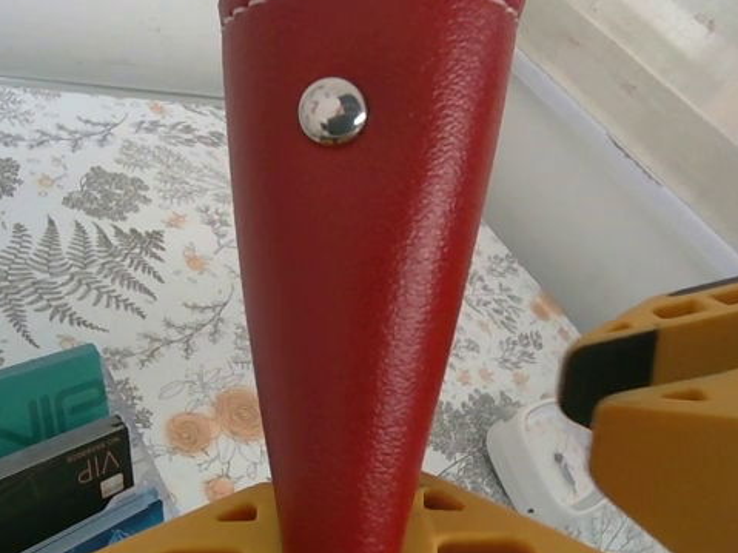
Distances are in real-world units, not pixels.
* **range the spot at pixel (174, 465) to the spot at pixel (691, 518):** 11.8 inches
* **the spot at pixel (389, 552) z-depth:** 2.4 inches
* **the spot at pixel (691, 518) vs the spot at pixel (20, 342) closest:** The spot at pixel (691, 518)
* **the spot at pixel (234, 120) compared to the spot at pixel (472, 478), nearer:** The spot at pixel (234, 120)
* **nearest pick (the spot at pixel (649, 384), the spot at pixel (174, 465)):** The spot at pixel (649, 384)
